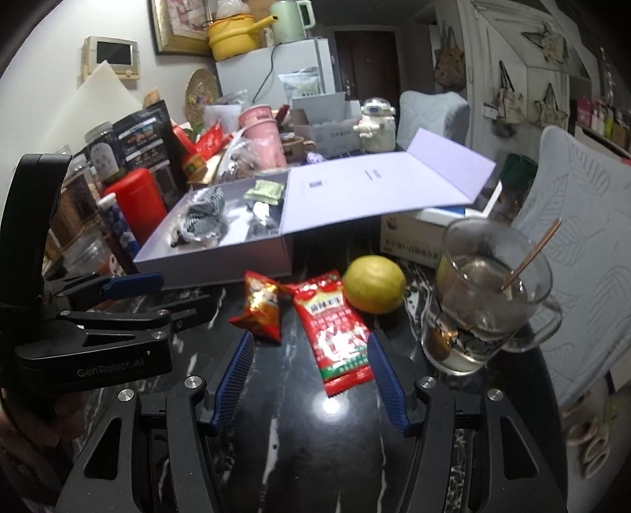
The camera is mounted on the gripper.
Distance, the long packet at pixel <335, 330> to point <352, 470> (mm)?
125 millimetres

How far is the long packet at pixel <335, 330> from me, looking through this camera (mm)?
217 millimetres

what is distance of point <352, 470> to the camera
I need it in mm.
130 millimetres

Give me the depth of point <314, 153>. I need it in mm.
544 millimetres

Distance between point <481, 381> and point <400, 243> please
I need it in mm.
181 millimetres

